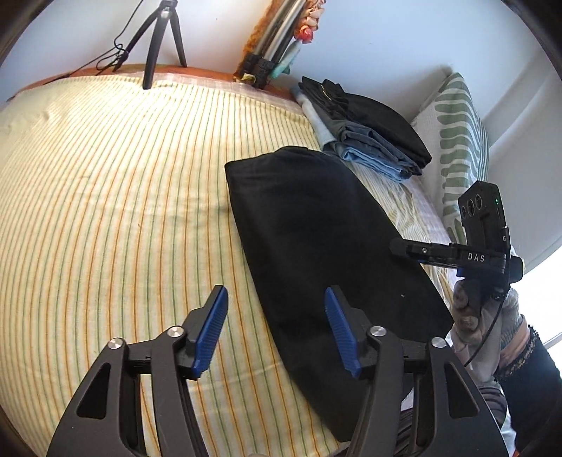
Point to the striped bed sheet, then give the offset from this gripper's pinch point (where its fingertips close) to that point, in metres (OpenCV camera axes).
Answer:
[105, 193], offset (-0.142, -0.066, 0.003)

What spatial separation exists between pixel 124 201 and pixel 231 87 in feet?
0.950

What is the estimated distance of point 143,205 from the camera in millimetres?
147

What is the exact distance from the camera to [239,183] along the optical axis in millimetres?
176

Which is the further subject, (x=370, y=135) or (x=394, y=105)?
(x=394, y=105)

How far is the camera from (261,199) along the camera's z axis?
0.170m

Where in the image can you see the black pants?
(316, 229)

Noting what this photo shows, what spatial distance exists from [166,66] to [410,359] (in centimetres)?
52.0

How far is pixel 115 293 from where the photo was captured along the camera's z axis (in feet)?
0.352

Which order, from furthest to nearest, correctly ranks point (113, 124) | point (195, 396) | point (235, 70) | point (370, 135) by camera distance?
point (235, 70) → point (370, 135) → point (113, 124) → point (195, 396)

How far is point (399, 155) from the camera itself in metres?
0.310

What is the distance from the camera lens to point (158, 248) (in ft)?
0.451

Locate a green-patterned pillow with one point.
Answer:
(456,140)

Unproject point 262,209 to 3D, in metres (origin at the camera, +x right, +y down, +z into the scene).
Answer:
(-0.013, -0.017, 0.165)

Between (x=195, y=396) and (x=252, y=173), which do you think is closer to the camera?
(x=195, y=396)

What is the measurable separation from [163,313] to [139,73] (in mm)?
372

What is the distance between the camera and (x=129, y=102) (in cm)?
19.3

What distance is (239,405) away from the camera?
105 millimetres

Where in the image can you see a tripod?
(158, 37)

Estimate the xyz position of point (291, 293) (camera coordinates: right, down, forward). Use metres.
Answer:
(0.008, 0.041, 0.142)

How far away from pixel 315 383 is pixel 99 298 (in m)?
0.153
